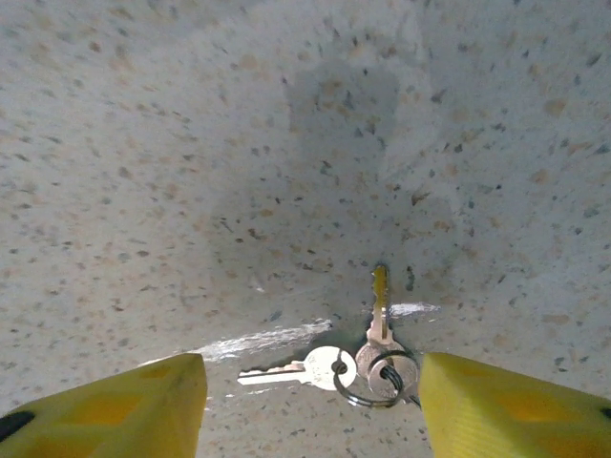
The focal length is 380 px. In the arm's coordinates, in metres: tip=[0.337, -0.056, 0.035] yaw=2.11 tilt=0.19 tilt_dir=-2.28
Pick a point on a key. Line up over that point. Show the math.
Key: pixel (315, 371)
Spot straight below the gripper: (316, 322)
Error right in the picture ≈ -0.001 m
Error up in the picture ≈ -0.017 m
Picture right, in the arm's axes = (cos(yaw), sin(yaw)) = (cos(2.11), sin(2.11)) = (-0.513, 0.858)
Picture up, in the arm's axes = (-sin(yaw), cos(yaw)) = (-0.858, -0.513)
Move = error right × picture right + error up × picture up = -0.001 × (-0.513, 0.858) + (-0.017) × (-0.858, -0.513) = (0.015, 0.008) m
Target = tip + move = (0.337, -0.056) + (0.015, 0.008) = (0.352, -0.048) m
Distance to move = √(0.015² + 0.008²) = 0.017 m
Lined up before moving (within 0.02 m)? 0.017 < 0.02, so yes
